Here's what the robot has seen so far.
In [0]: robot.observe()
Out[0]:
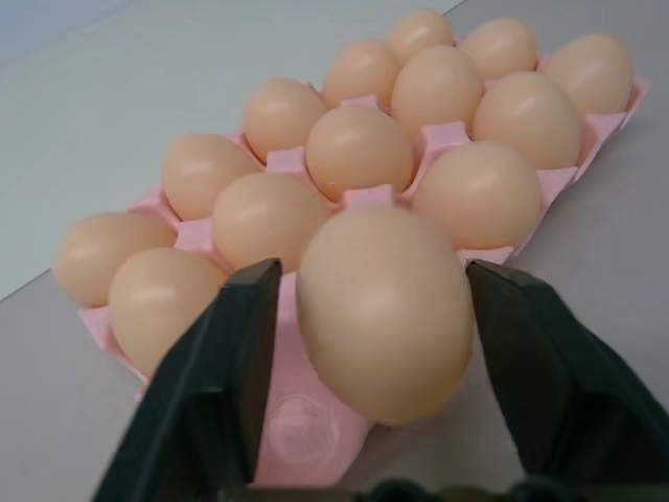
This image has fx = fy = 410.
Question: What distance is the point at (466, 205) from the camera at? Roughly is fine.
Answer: Looks like 13 cm.

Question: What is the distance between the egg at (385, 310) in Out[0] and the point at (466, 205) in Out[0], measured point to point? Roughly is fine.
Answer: Close to 6 cm.

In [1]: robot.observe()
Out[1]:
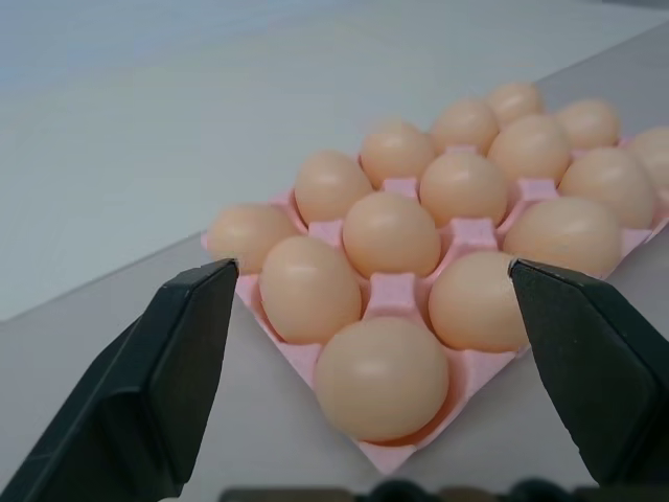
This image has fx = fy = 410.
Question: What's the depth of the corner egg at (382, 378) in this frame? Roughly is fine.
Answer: The depth is 12 cm.

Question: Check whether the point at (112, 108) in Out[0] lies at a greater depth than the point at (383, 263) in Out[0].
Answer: Yes.

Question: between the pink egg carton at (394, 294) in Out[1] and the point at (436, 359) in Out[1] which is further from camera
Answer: The pink egg carton at (394, 294) in Out[1], it's more distant.

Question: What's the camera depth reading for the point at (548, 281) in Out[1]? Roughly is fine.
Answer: It's 9 cm away.

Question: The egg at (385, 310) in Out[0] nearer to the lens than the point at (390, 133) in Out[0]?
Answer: Yes.

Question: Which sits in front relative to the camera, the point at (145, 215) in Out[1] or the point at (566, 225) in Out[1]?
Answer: The point at (566, 225) in Out[1] sits closer.

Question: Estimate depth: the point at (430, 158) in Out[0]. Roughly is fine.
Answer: About 16 cm.

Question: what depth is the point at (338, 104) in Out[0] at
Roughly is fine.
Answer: I'd say 20 cm.

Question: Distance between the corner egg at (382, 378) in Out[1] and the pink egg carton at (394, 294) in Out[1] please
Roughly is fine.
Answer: Around 4 cm.

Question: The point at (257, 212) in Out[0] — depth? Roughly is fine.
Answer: The point at (257, 212) in Out[0] sits about 13 cm away.

